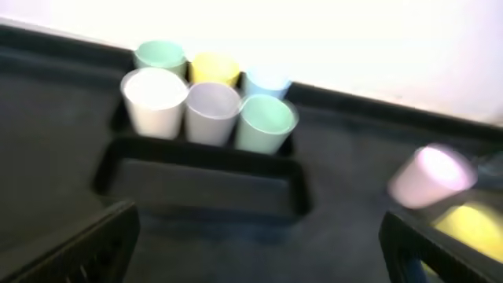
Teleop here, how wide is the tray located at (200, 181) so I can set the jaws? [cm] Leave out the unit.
9.6
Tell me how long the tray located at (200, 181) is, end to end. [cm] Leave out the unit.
26.5
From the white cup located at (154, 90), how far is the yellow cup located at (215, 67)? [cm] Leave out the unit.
11.4
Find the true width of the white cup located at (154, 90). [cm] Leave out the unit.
6.9
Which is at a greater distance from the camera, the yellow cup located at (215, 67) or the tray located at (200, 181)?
yellow cup
